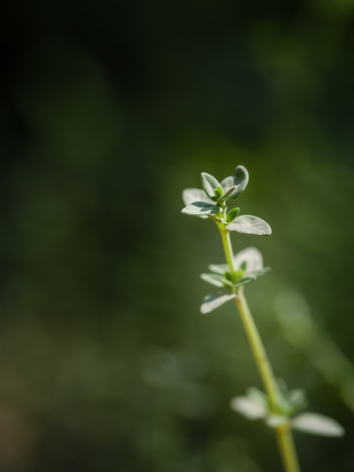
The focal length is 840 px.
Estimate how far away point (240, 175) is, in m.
0.091
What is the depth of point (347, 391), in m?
0.136
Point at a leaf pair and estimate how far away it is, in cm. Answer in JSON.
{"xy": [271, 419], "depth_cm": 9.9}
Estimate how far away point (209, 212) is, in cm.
8.6
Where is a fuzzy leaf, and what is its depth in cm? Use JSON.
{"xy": [318, 424], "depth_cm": 10.6}
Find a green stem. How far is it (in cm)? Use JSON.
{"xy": [257, 352], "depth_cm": 9.6}
